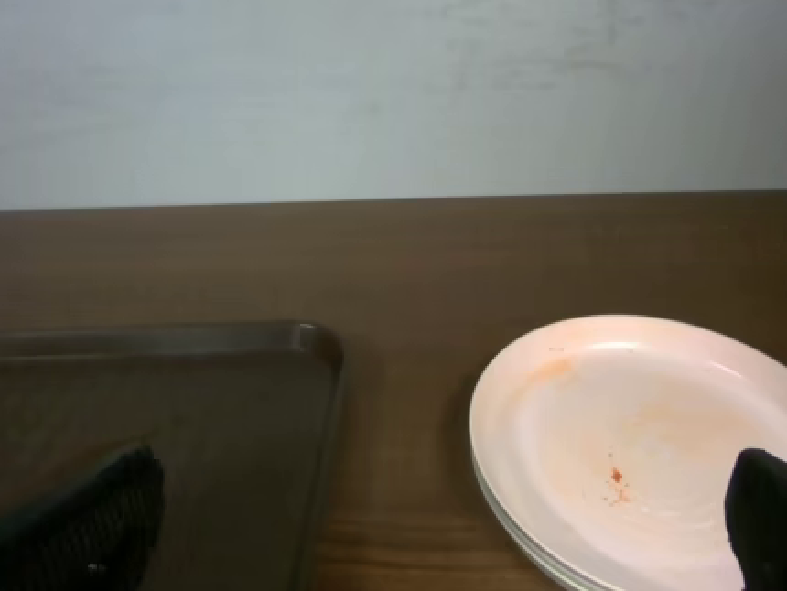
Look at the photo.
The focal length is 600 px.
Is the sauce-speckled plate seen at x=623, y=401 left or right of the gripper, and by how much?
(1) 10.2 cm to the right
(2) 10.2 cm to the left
(1)
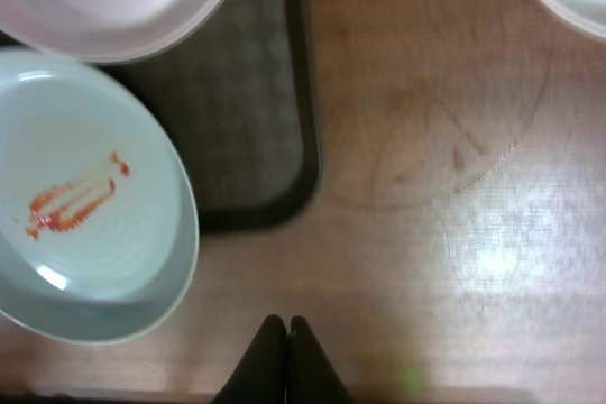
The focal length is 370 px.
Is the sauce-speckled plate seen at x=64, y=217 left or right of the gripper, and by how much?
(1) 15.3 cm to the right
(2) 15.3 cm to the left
(2)
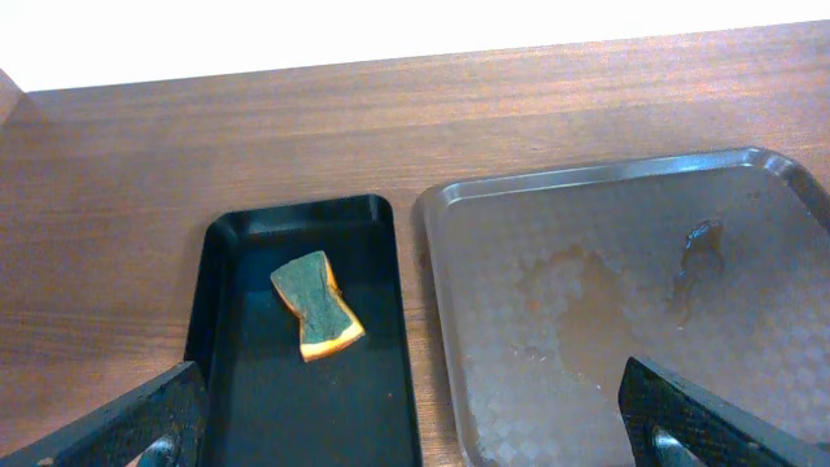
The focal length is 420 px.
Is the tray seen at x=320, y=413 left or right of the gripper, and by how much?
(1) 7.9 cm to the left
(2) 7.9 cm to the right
(1)
